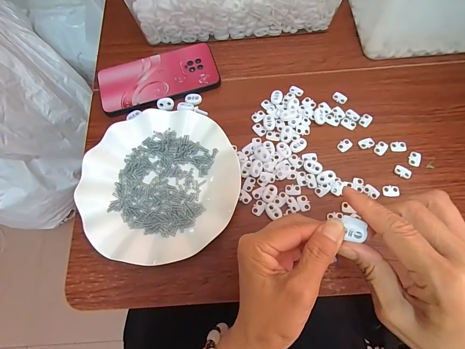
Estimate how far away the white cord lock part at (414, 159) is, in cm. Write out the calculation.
Edges: (414, 151), (414, 167)
Real size: about 1.9 cm
Apparent size = 167 - 151 = 16 px
Focal length: about 280 px
Depth = focal length * real size / apparent size = 280 * 1.9 / 16 = 33.2 cm
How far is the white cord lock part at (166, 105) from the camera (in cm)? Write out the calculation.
Edges: (156, 104), (174, 104)
Real size: about 2.4 cm
Apparent size = 174 - 156 = 18 px
Depth = focal length * real size / apparent size = 280 * 2.4 / 18 = 37.3 cm
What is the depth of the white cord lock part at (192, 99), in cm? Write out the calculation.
Edges: (184, 99), (202, 99)
Real size: about 2.4 cm
Apparent size = 202 - 184 = 18 px
Depth = focal length * real size / apparent size = 280 * 2.4 / 18 = 37.3 cm
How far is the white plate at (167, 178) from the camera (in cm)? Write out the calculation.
Edges: (74, 192), (240, 192)
Real size: about 19.6 cm
Apparent size = 240 - 74 = 166 px
Depth = focal length * real size / apparent size = 280 * 19.6 / 166 = 33.1 cm
